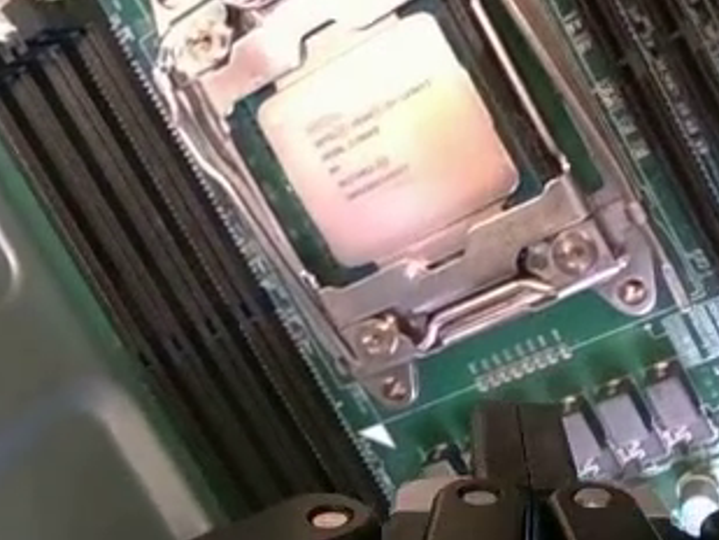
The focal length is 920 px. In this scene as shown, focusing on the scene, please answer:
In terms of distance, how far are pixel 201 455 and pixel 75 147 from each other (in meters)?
0.076

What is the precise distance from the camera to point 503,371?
7.50 inches

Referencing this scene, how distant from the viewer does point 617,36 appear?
15.6 cm

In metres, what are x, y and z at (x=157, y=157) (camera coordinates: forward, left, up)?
(0.198, 0.043, 0.024)

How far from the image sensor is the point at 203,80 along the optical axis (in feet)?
0.604

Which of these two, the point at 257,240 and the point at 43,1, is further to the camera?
the point at 257,240

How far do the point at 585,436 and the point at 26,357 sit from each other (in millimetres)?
122

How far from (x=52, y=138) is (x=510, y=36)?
105mm

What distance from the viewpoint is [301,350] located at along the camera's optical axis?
20.8 cm

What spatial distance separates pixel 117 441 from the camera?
8.92 inches

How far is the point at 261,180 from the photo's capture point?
0.193 metres

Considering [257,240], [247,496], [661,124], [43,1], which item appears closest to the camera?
[661,124]

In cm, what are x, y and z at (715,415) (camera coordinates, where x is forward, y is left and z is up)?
(17.9, -7.0, -2.9)

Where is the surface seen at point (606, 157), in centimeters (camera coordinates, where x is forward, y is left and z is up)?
(16.5, -4.6, 2.1)

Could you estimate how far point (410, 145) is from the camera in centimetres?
17.2

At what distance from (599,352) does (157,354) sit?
99mm

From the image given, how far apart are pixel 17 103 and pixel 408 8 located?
0.305ft

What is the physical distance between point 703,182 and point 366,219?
6.4cm

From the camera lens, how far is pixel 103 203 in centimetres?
20.5

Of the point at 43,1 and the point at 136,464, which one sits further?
the point at 136,464

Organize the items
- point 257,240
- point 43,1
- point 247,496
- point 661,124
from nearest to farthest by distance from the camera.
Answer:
point 661,124 < point 43,1 < point 257,240 < point 247,496

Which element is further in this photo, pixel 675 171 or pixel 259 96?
pixel 259 96

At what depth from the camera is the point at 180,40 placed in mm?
185
